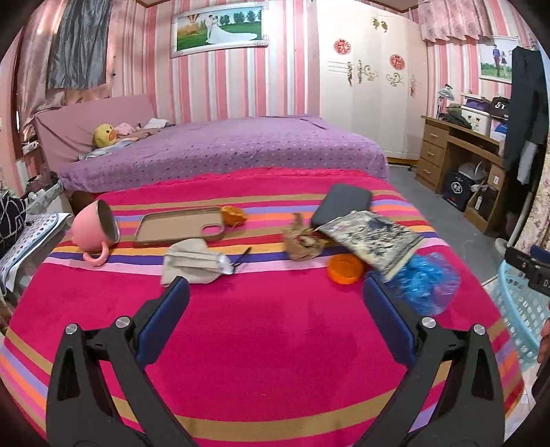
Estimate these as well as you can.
1. From the camera's point of view, which is nearer: the purple bed at x=223, y=148 or the beige face mask at x=193, y=261? Answer in a sentence.
Between the purple bed at x=223, y=148 and the beige face mask at x=193, y=261, the lens is nearest to the beige face mask.
2. i need the depth for the pink mug at x=95, y=230
Answer in a sentence.
The pink mug at x=95, y=230 sits 22.6 centimetres from the camera.
3. Estimate the camera's range to the black phone at x=344, y=206. Answer in a sentence.
Seen from the camera, the black phone at x=344, y=206 lies at a depth of 32.9 centimetres.
4. what is distance of the printed booklet at x=371, y=237 to the camera
Answer in a sentence.
In camera coordinates, the printed booklet at x=371, y=237 has a depth of 22.7 centimetres.
5. what depth is the orange lid at x=344, y=269 at
Answer in a sentence.
The orange lid at x=344, y=269 is at a depth of 22.5 centimetres.
6. Given 33 centimetres, is the crumpled blue plastic wad at x=430, y=285 nearer the camera than that?
yep
7. quick q: the orange scrap at x=234, y=215 under 60 centimetres from the cam?
yep
